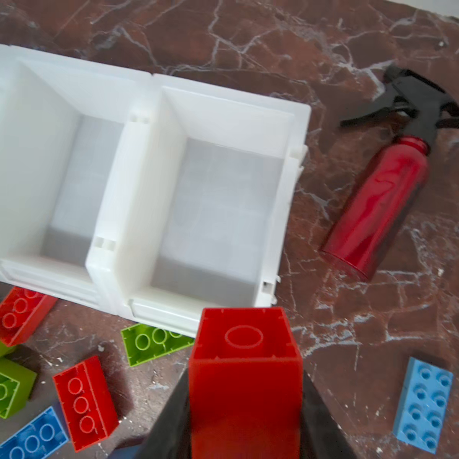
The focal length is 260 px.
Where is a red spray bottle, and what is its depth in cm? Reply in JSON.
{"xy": [362, 235], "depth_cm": 20.3}
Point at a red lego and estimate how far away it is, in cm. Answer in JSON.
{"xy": [244, 367], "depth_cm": 7.2}
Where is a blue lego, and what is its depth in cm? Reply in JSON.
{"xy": [41, 437], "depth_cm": 23.0}
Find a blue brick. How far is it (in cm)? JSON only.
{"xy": [428, 381], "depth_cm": 22.1}
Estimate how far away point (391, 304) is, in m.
0.239
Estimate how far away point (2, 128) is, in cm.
20.4
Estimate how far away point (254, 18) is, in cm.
28.0
